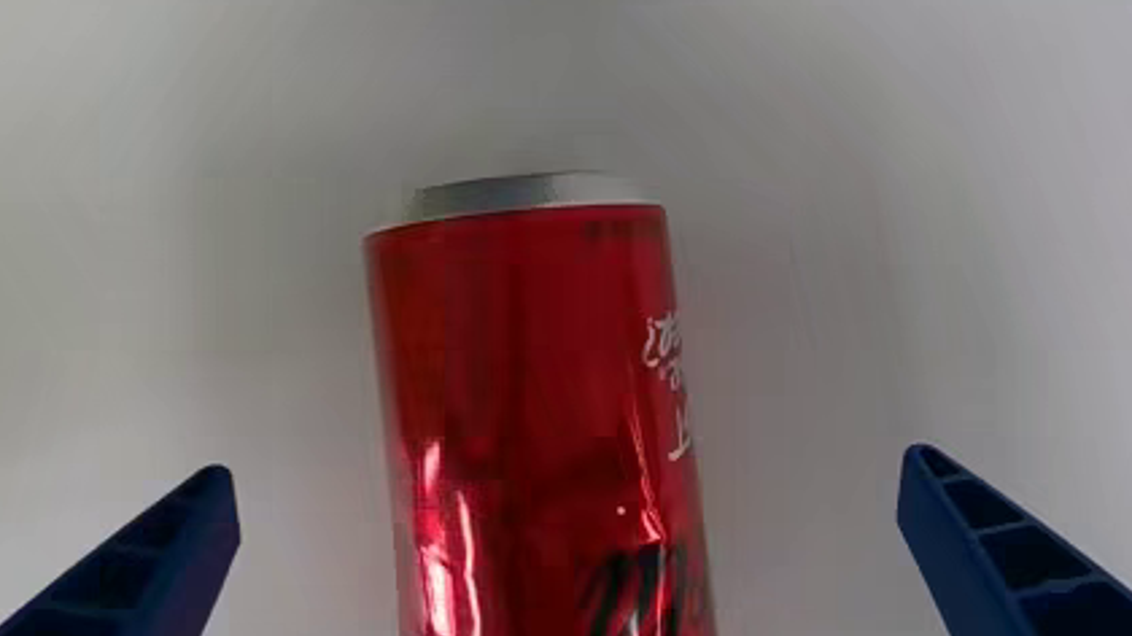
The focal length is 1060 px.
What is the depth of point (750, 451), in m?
0.205
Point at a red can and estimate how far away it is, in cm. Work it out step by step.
Position in the image: (551, 545)
Edge pixels: (398, 551), (702, 524)
Size in pixels = √((702 − 398)² + (551 − 524)²) = 305 px
Physical size ≈ 4.8 cm
Distance = focal length × physical size / size in pixels = 1060 × 4.8 / 305 = 16.7 cm
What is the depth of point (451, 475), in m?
0.159
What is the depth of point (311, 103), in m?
0.220
